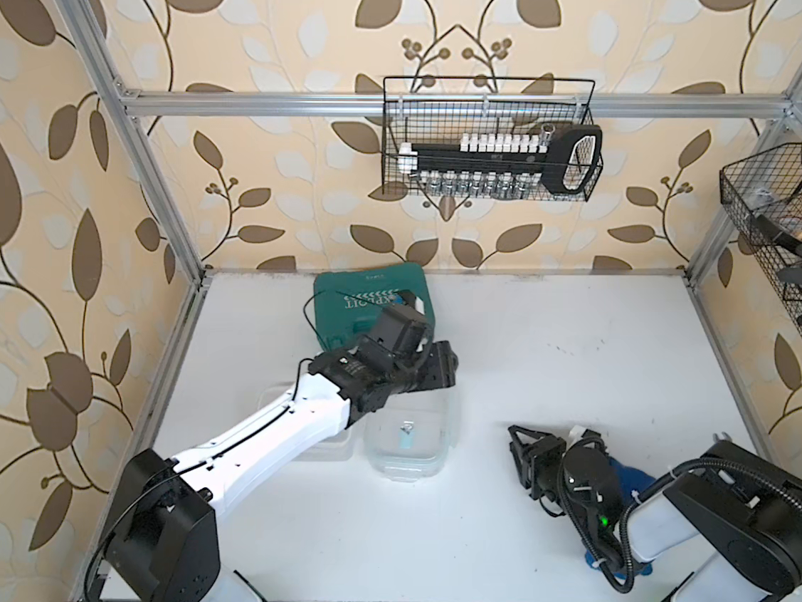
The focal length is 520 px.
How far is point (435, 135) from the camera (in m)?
0.972
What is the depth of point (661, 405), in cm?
100.4
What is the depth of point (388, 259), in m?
1.236
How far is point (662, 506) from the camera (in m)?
0.576
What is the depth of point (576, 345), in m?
1.101
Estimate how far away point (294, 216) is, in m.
1.150
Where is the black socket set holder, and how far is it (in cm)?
(483, 167), 86.6 cm
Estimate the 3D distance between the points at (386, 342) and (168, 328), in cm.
76.1
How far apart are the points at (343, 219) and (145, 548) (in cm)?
82.3
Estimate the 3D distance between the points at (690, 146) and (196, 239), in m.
1.064
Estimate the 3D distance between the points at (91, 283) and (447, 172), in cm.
64.1
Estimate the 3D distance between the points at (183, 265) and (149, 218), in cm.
16.0
